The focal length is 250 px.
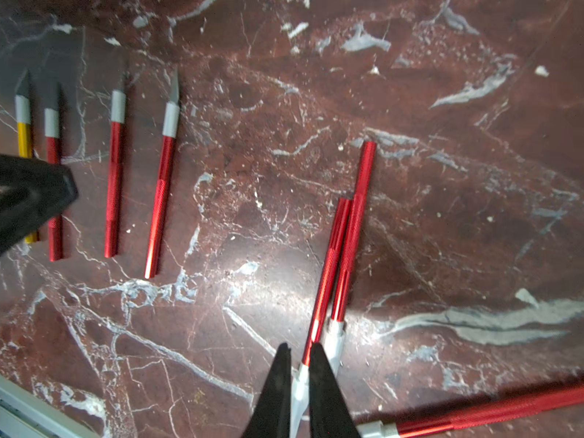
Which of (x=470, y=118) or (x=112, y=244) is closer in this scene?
(x=470, y=118)

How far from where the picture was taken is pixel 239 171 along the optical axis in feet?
0.526

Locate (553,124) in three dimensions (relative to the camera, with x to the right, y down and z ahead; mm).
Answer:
(123, -41, 112)

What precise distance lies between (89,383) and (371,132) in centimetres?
28.7

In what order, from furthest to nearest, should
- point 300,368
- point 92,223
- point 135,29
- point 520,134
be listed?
point 92,223 > point 135,29 > point 300,368 > point 520,134

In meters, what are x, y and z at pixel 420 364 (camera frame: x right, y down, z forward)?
(0.072, 0.075, 0.136)

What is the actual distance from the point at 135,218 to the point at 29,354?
178 millimetres

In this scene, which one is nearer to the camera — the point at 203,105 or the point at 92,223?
the point at 203,105

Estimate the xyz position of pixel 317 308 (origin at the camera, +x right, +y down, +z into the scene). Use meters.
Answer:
(0.015, 0.049, 0.144)

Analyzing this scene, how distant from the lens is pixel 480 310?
0.126 metres

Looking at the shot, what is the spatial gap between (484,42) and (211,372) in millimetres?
244

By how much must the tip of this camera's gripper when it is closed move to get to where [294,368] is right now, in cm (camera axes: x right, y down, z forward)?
(-0.2, 4.0, 6.2)

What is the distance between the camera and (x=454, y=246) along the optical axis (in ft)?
0.418

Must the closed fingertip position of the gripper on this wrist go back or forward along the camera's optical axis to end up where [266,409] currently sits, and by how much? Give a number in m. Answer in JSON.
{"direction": "back", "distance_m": 0.030}

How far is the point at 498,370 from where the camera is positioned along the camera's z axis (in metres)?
0.125

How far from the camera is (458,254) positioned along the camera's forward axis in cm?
12.7

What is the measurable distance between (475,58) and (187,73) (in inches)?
6.70

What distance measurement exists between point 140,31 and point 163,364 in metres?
0.227

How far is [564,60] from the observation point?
0.358ft

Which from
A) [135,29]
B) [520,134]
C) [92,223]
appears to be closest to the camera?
[520,134]

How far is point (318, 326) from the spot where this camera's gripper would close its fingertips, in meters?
0.051

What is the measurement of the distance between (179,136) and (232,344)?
0.138 m

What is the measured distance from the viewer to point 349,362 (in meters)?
0.148

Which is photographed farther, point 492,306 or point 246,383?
point 246,383

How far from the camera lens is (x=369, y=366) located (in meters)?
0.145

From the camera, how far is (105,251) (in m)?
0.190

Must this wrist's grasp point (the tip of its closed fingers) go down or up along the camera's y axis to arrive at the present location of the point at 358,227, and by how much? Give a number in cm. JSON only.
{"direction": "up", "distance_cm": 4.5}
